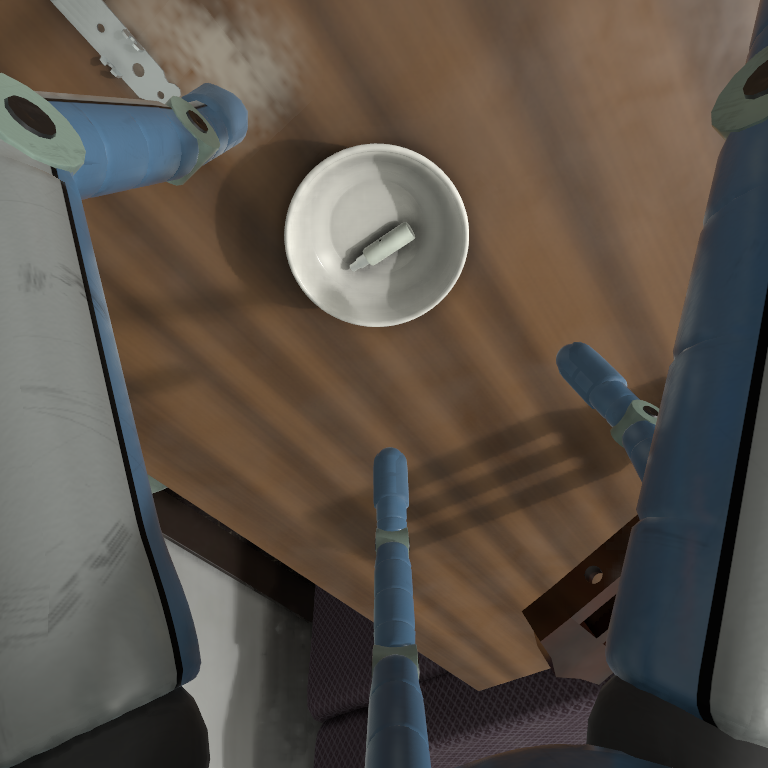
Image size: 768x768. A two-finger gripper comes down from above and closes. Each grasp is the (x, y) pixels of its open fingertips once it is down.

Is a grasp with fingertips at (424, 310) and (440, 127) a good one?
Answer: Yes

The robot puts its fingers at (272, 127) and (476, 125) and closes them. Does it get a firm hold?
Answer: No

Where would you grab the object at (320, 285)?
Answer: [[287, 176], [474, 208]]

